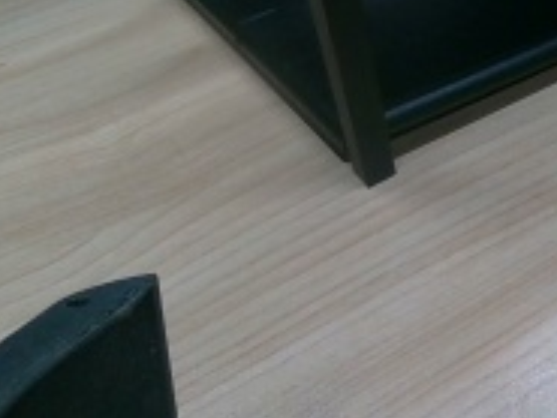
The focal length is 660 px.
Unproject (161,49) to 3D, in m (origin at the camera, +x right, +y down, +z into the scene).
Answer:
(-0.041, -0.058, 0.260)

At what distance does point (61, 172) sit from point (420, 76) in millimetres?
107

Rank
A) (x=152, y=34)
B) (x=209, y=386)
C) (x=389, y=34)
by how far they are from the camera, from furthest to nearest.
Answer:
1. (x=152, y=34)
2. (x=389, y=34)
3. (x=209, y=386)

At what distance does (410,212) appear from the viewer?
153 millimetres

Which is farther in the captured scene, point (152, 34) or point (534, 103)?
point (152, 34)

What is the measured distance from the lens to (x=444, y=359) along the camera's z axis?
11.9 cm

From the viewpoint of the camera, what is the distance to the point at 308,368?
0.13m

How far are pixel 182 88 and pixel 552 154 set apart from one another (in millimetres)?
126

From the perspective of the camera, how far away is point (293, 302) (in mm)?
141

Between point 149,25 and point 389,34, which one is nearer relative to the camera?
point 389,34

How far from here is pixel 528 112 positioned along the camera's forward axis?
6.76 inches

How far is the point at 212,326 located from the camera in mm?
142

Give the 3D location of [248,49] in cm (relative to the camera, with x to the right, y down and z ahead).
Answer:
(-0.8, -5.1, 22.0)

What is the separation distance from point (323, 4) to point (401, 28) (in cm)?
7.9

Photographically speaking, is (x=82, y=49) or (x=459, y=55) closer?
(x=459, y=55)

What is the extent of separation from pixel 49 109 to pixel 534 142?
0.16 meters

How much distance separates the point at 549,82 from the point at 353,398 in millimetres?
114

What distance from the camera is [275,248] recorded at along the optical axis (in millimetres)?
156

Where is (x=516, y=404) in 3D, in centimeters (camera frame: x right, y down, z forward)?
(4.1, 3.4, 10.7)

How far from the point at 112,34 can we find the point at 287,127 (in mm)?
117

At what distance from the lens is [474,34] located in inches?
7.63

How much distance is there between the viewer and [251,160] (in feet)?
0.61

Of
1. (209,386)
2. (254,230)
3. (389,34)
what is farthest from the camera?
(389,34)
